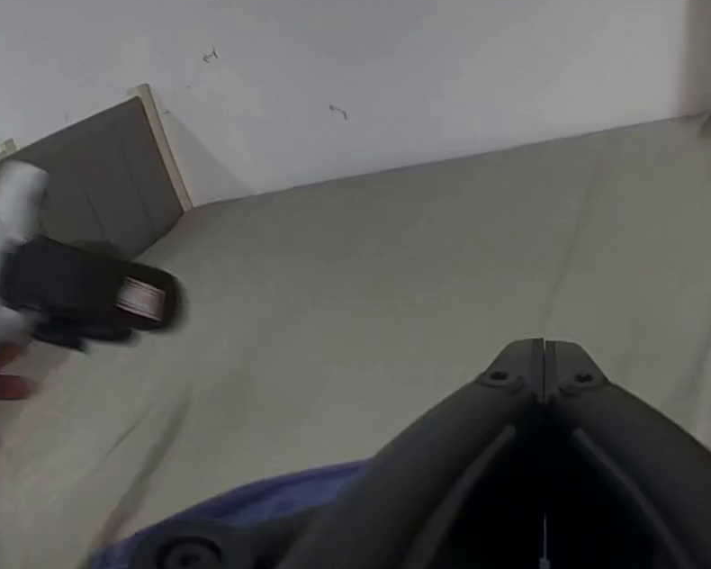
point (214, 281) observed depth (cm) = 100.0
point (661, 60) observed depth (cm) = 89.1
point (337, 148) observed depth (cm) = 129.9
